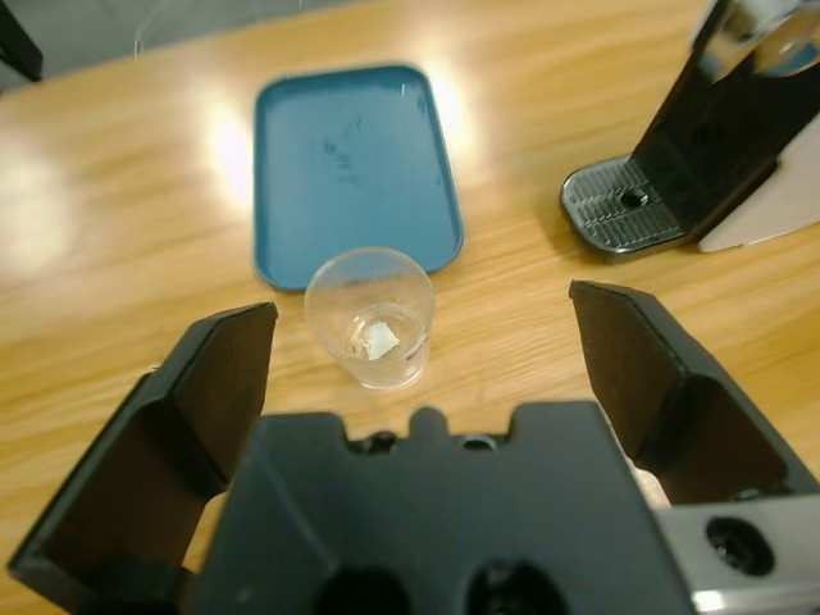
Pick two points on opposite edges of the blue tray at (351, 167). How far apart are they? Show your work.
Real span: about 17.2 cm
Edge pixels: (255, 189), (447, 162)
Span in pixels = sqrt((447 - 255)^2 + (189 - 162)^2) = 194 px
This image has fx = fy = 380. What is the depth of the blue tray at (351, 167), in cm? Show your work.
Distance from the camera = focal length * real span / span in pixels = 380 * 17.2 / 194 = 33.7 cm
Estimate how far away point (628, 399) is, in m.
0.09
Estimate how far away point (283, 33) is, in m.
0.42
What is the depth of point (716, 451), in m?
0.07
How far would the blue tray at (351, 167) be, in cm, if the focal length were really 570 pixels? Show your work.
Distance from the camera = focal length * real span / span in pixels = 570 * 17.2 / 194 = 50.5 cm
